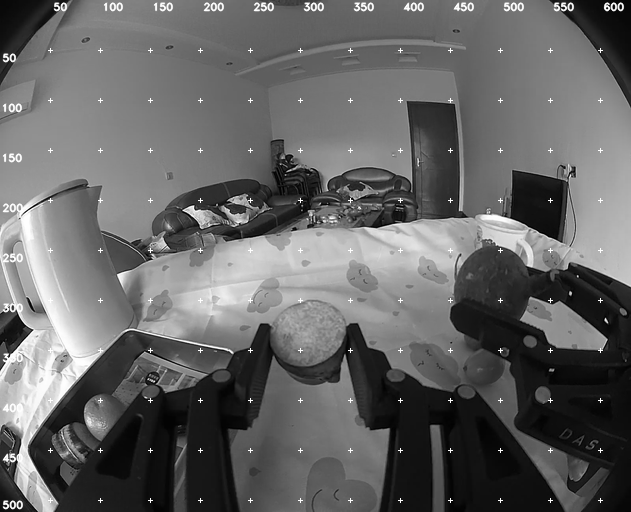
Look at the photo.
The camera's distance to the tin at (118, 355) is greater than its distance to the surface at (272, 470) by 6.4 cm.
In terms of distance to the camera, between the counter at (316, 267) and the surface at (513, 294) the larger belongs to the counter at (316, 267).
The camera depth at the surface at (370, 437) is 13.9 cm.
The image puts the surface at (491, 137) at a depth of 207.6 cm.
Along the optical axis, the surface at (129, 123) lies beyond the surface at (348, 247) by 129.6 cm.
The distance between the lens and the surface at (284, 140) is 417.2 cm.
